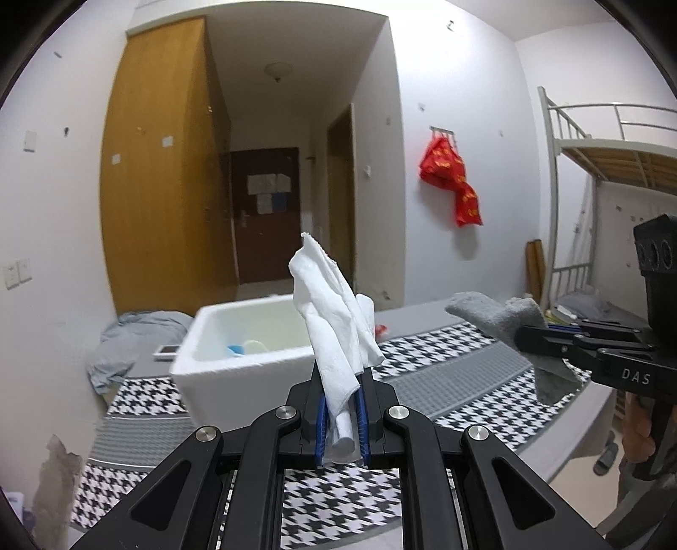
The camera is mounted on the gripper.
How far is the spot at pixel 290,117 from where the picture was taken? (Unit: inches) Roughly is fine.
about 129 inches
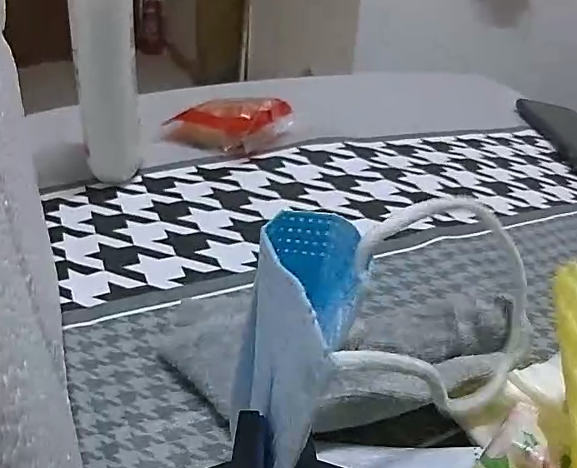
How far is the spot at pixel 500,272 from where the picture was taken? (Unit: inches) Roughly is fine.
about 10 inches
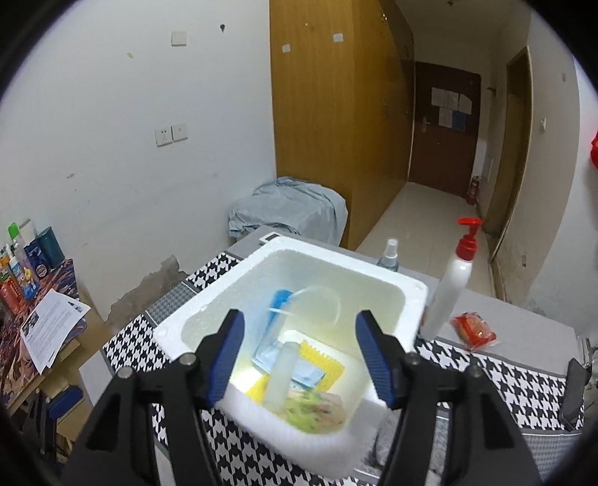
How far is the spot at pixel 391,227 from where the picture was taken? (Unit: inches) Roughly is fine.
about 84 inches
